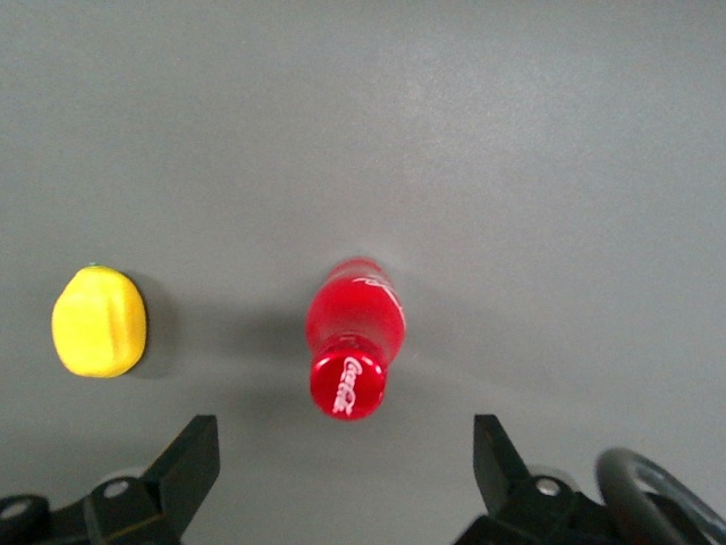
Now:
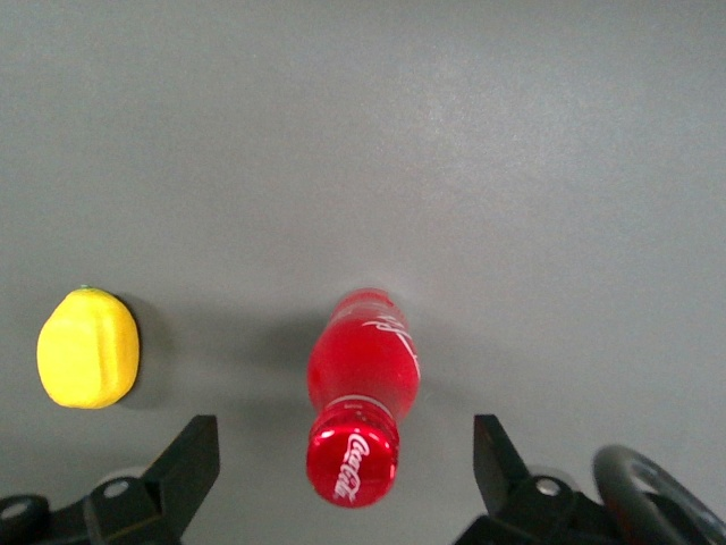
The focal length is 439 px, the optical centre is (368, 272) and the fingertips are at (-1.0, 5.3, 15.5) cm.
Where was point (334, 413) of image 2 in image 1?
[331, 344]
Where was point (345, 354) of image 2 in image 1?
[338, 304]
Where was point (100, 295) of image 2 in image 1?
[108, 272]
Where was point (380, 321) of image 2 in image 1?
[368, 278]
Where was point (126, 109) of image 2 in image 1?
[123, 95]
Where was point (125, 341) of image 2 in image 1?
[133, 314]
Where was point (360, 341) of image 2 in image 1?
[351, 293]
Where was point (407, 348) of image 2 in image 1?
[393, 300]
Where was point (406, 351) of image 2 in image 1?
[392, 302]
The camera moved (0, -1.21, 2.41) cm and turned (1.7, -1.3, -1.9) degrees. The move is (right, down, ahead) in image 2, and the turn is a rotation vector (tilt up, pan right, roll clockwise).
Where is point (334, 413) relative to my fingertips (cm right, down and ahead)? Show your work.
Same point in image 1: (331, 344)
Lens distortion: small
Without the rotation = (331, 344) rotated by (-1.7, 1.3, 1.9) degrees = (338, 356)
Disparity in y = 356 - 413 = -57 px
Pixels from centre = 356 - 272 = 84 px
Depth = (focal length · move down - pixels from centre · move ahead) / disparity = (439 · (-1.21) - 84 · 2.41) / (-57) = (-531.19 - 202.44) / (-57) = -733.63 / (-57) = 12.9 cm
Right of the camera = (x - centre x) · depth / focal length = (334 - 368) · 12.9 / 439 = -1.0 cm
Down from the camera = (y - centre y) · depth / focal length = (413 - 272) · 12.9 / 439 = 4.1 cm
From the fingertips = (right, down, depth) - fingertips = (-1.0, 4.1, 12.9) - (-1.0, 5.3, 15.5) = (0.0, -1.2, -2.6) cm
If I closed now, would that point be between the fingertips? maybe
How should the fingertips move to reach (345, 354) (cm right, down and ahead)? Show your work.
Same point in image 1: (338, 304)
Lens distortion: small
Without the rotation = (338, 304) rotated by (-1.7, 1.3, 1.9) degrees = (347, 316)
Disparity in y = 316 - 354 = -38 px
Pixels from centre = 316 - 272 = 44 px
Depth = (focal length · move down - pixels from centre · move ahead) / disparity = (439 · (-1.21) - 44 · 2.41) / (-38) = (-531.19 - 106.04) / (-38) = -637.23 / (-38) = 16.8 cm
Right of the camera = (x - centre x) · depth / focal length = (345 - 368) · 16.8 / 439 = -0.9 cm
Down from the camera = (y - centre y) · depth / focal length = (354 - 272) · 16.8 / 439 = 3.1 cm
From the fingertips = (right, down, depth) - fingertips = (-0.9, 3.1, 16.8) - (-1.0, 5.3, 15.5) = (0.1, -2.2, 1.3) cm
If I closed now, would that point be between the fingertips? no
